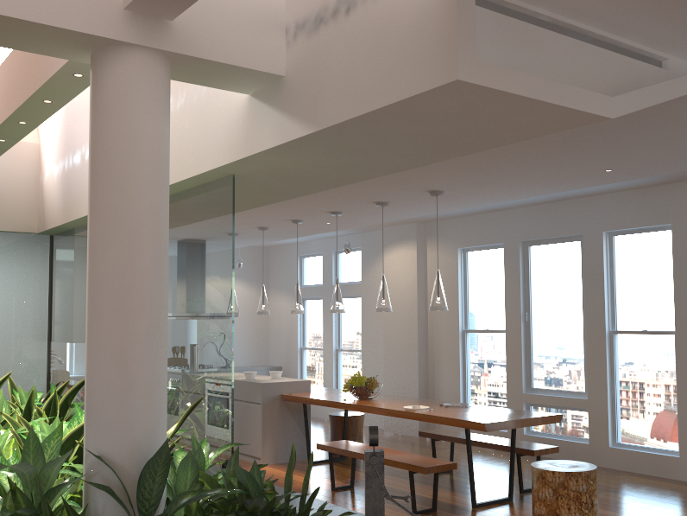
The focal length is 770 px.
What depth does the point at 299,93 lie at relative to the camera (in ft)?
11.3

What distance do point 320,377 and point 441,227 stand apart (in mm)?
3464

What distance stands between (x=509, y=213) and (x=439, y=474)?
3073 millimetres

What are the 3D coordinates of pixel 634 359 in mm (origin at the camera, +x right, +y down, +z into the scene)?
(2823, 987, 7374)

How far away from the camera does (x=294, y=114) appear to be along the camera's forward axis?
136 inches

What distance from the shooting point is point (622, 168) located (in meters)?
5.43

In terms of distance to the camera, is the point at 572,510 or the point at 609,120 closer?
the point at 609,120

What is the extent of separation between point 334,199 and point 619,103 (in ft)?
12.5

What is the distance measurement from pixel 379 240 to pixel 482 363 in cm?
245

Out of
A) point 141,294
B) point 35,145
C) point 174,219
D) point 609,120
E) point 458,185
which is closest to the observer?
point 141,294

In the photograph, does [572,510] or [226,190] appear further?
[572,510]

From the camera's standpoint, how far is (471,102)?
113 inches

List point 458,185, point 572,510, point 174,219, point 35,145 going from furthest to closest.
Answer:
1. point 35,145
2. point 458,185
3. point 572,510
4. point 174,219

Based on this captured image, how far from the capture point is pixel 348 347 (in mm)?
11244

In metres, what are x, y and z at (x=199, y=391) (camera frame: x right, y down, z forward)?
(-0.84, 0.78, 4.46)

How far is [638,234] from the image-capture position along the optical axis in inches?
293

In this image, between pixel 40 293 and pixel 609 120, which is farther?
pixel 40 293

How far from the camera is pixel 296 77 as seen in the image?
3.46 meters

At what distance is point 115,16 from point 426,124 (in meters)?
1.33

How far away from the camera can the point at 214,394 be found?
431 centimetres

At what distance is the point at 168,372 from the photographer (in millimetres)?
4836

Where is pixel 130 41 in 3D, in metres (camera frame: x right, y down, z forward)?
(-0.86, -0.87, 3.11)

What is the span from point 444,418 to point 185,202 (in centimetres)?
267
